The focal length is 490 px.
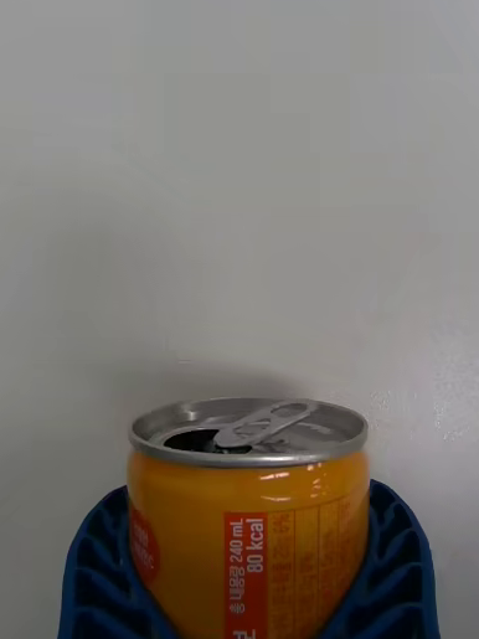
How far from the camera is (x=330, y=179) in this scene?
0.15 metres

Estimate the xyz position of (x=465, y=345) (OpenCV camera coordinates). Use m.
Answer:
(0.069, 0.008, 0.147)

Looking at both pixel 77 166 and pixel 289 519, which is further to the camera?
pixel 77 166

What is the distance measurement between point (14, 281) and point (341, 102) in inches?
4.81

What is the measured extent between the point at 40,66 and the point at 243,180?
82 mm

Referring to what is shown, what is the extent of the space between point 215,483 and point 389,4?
0.524 ft

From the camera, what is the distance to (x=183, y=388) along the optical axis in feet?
0.50

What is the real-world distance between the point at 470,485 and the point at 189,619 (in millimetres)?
92

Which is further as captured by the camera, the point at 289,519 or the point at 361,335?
the point at 361,335

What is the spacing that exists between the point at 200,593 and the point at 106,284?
9.7 centimetres

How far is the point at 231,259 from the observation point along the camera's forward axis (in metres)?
0.15

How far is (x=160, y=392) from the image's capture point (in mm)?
154

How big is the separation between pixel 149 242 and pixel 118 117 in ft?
0.15

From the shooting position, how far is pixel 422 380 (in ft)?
0.48

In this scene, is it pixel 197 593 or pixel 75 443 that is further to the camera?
pixel 75 443

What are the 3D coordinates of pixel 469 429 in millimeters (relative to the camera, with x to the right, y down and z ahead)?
(69, 33, 145)

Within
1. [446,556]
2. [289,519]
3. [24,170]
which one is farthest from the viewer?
[24,170]

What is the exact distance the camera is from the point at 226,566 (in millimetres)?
95

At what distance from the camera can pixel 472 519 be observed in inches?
5.63

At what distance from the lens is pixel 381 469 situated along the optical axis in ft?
0.48

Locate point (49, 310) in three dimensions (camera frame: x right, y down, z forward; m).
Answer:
(-0.062, -0.003, 0.159)

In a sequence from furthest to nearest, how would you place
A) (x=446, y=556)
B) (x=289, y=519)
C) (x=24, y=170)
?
1. (x=24, y=170)
2. (x=446, y=556)
3. (x=289, y=519)

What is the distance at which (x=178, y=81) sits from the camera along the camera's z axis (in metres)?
0.16
